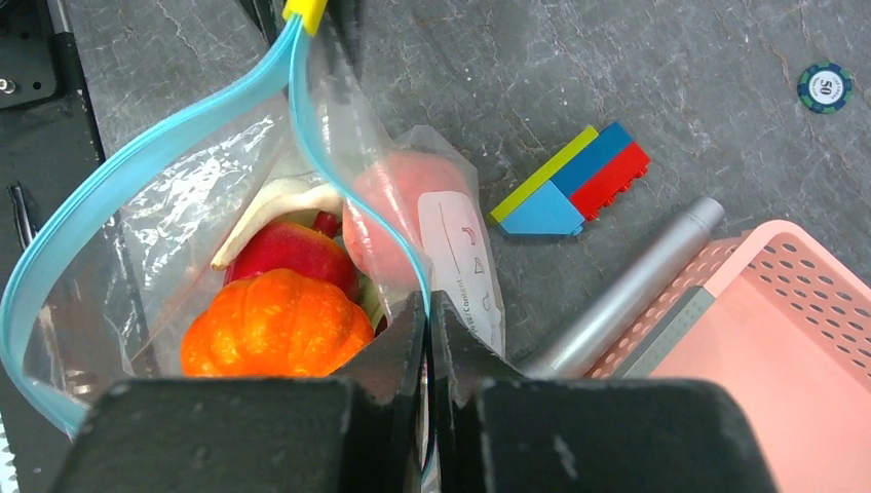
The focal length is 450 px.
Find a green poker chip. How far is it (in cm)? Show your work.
Location: (824, 87)
Opposite edges: (824, 64), (824, 113)
Size in the image = 113 − 64 = 49 px
Real size ≈ 3.9 cm
Depth = focal length × real size ÷ size in the image = 450 × 3.9 ÷ 49 = 35.8 cm
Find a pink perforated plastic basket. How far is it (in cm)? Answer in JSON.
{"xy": [780, 329], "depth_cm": 33.7}
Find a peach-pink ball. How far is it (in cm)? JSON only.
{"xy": [395, 211], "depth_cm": 18.5}
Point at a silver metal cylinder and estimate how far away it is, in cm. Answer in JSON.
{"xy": [627, 293], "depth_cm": 31.3}
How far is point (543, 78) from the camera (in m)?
0.35
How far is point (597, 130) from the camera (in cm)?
34.5
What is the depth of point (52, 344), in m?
0.33
